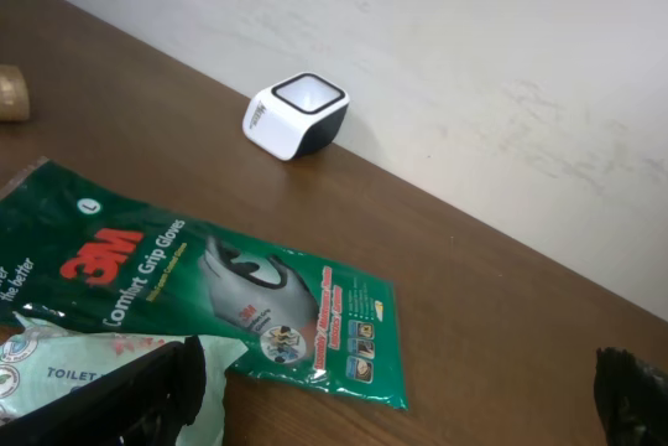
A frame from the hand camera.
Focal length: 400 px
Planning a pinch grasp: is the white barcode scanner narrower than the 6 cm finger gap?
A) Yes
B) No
B) No
